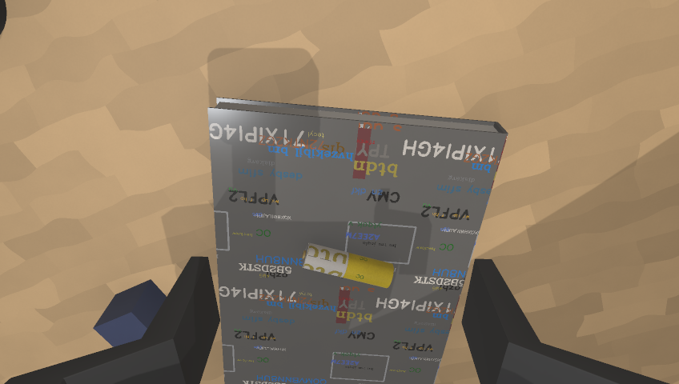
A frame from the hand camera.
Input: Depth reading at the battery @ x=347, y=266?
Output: 9.3 inches
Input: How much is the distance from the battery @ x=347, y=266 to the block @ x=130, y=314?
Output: 5.3 inches
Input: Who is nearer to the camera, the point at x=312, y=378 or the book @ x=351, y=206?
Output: the book @ x=351, y=206
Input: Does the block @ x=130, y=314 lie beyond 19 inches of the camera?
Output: no
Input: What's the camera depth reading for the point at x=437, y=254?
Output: 9.7 inches
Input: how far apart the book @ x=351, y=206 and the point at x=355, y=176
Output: 0.7 inches
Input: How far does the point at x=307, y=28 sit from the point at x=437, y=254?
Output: 5.6 inches
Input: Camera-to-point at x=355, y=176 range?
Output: 8.8 inches
